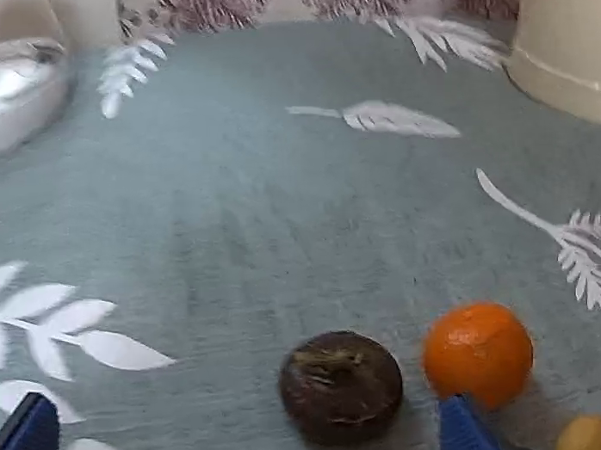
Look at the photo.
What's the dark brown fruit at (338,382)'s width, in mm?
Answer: roughly 40 millimetres
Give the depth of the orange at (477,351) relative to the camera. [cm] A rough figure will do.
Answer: The camera is 16 centimetres from the orange at (477,351).
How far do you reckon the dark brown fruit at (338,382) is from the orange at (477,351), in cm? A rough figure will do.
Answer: It's about 5 centimetres.
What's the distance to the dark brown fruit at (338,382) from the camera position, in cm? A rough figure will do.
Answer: 17 centimetres or so.
